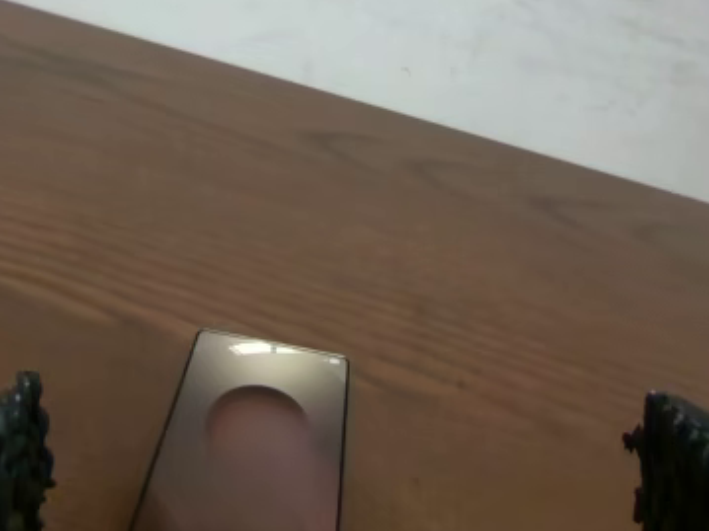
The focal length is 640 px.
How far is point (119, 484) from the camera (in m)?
0.24
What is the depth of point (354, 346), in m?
0.34
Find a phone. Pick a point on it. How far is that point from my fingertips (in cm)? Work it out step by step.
Where the fingertips would meet: at (353, 429), depth ~ 9.5 cm
Phone: at (243, 484), depth ~ 26.0 cm
Forward = object depth - fingertip depth = 26.0 - 9.5 = 16.5 cm
Right of the fingertips ~ -4.6 cm
Down from the fingertips ~ 8.1 cm
Total distance = sqrt(forward**2 + right**2 + down**2) = sqrt(16.5**2 + (-4.6)**2 + 8.1**2) = 18.9 cm
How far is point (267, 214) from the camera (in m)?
0.42
